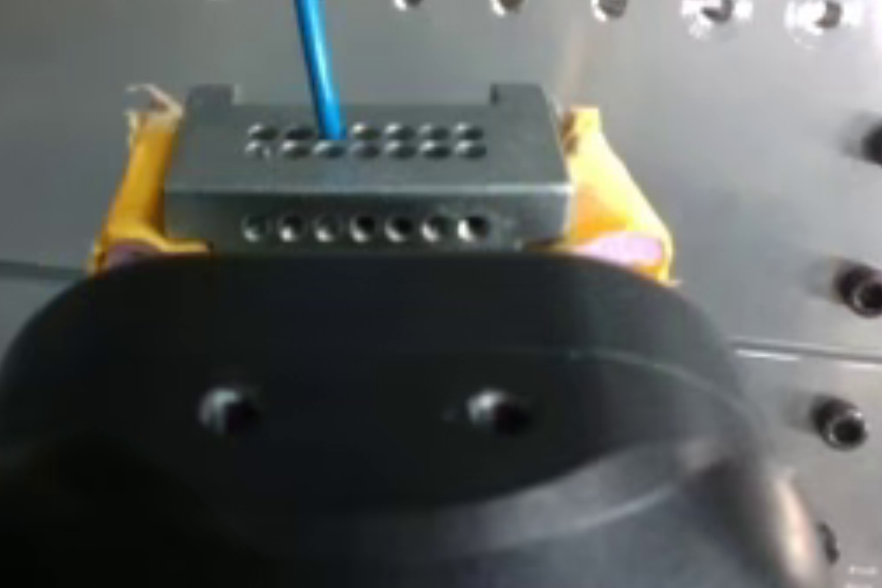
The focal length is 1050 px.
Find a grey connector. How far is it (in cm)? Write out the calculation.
Position in the image: (362, 162)
Opposite edges: (169, 168), (565, 168)
Size in pixels = 565 - 169 = 396 px
Real size ≈ 4.3 cm
Depth = focal length × real size / size in pixels = 1050 × 4.3 / 396 = 11.4 cm
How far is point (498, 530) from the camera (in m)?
0.06
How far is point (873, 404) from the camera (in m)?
0.22
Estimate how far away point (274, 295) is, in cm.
7.8
